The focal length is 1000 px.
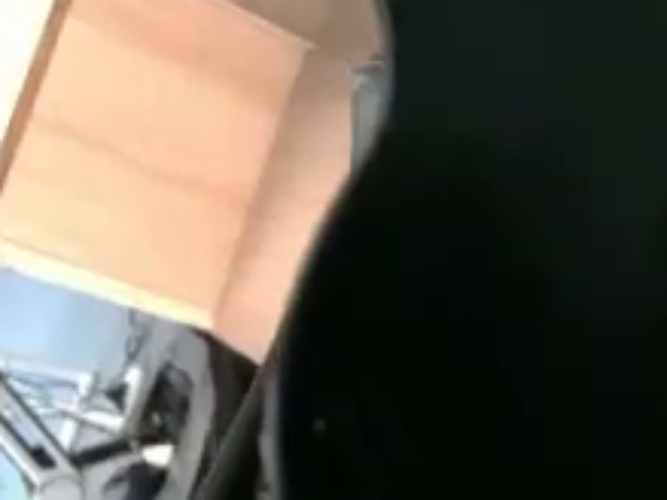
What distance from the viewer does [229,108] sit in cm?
108.3

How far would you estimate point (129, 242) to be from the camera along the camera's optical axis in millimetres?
1068

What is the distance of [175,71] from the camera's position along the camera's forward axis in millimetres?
1057

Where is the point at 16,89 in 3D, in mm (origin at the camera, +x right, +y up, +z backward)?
(-303, 153, -1025)

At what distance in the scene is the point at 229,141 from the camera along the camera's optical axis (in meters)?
1.088

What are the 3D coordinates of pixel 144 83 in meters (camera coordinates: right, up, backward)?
(-0.185, 0.165, -1.048)

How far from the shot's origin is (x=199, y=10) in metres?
1.056

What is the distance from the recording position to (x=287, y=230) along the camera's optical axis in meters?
1.017

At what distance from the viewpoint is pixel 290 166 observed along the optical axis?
1052mm

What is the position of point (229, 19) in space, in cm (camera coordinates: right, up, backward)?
(-10.1, 23.5, -106.7)

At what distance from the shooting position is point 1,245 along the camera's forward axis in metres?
1.025

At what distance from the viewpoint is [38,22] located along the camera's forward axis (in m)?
1.043
